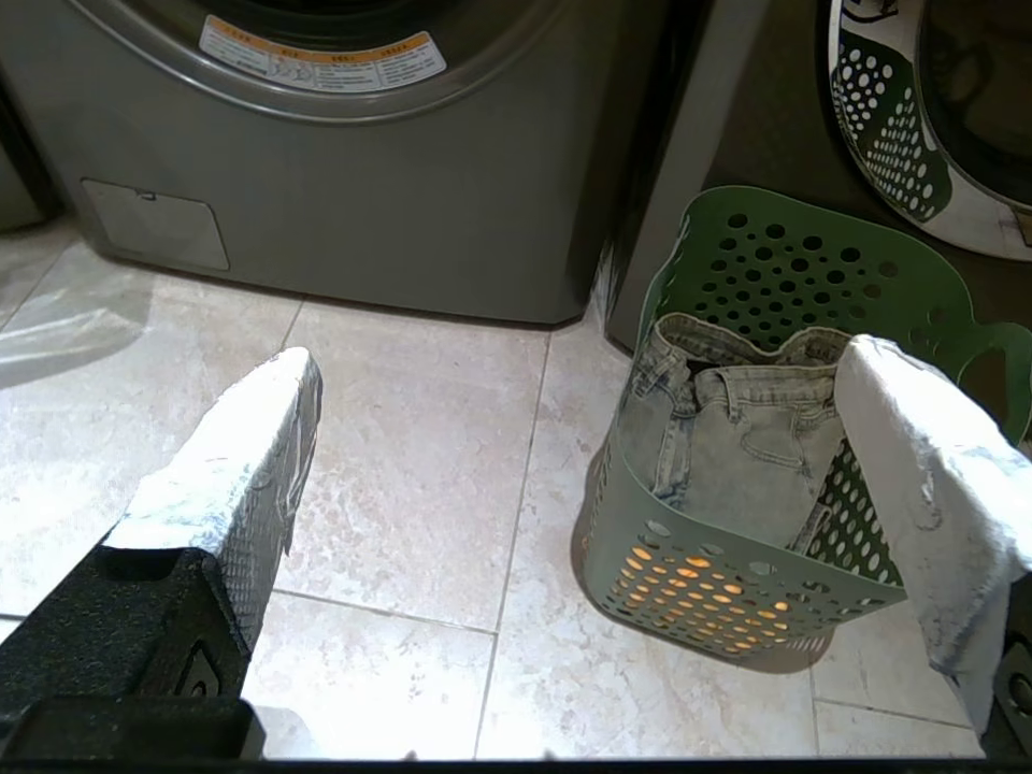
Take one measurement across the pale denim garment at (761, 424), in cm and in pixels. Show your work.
Actual size: about 24.2 cm
Opposite edges: (630, 385), (838, 448)
Size in the image = sqrt((838 - 630)^2 + (448 - 385)^2) = 217 px
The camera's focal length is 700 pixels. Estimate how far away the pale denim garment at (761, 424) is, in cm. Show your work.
Distance = focal length * actual size / size in the image = 700 * 24.2 / 217 = 78.1 cm
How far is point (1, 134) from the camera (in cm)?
85.9
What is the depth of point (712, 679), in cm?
73.4
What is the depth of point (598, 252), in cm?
88.4
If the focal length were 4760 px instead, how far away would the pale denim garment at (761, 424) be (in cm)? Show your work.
Distance = focal length * actual size / size in the image = 4760 * 24.2 / 217 = 530.8 cm
